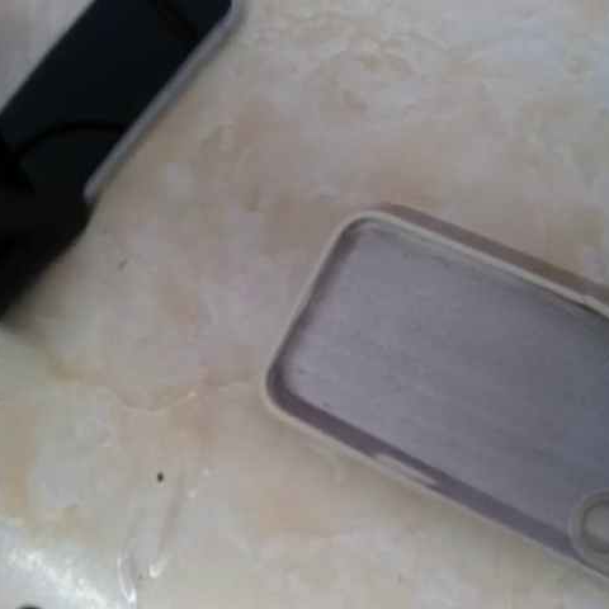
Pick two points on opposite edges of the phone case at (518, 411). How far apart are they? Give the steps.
Real span ≈ 8.2 cm
Opposite edges: (471, 510), (582, 279)
Apparent span = √((582 − 471)² + (510 − 279)²) = 256 px
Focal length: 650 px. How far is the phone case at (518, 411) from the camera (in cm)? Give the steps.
Depth = focal length × real span / apparent span = 650 × 8.2 / 256 = 20.8 cm
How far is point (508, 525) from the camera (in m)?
0.19
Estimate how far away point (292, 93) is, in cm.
24.2
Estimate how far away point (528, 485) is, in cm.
19.1
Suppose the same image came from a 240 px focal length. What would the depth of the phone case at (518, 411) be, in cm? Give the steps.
Depth = focal length × real span / apparent span = 240 × 8.2 / 256 = 7.7 cm
